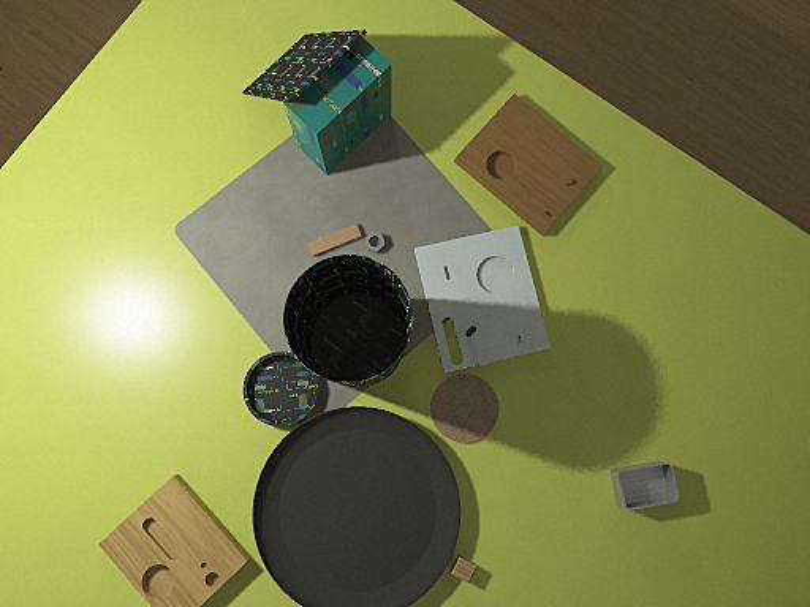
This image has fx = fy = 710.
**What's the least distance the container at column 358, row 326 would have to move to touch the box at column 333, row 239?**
2.7 in

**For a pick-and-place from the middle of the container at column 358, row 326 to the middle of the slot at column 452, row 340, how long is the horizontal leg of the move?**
5.1 in

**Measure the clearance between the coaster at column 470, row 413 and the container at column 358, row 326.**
2.4 in

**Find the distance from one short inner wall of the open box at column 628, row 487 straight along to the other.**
2.7 in

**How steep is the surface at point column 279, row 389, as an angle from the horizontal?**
0 deg

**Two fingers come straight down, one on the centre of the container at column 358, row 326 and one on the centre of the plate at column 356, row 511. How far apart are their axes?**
8.9 in

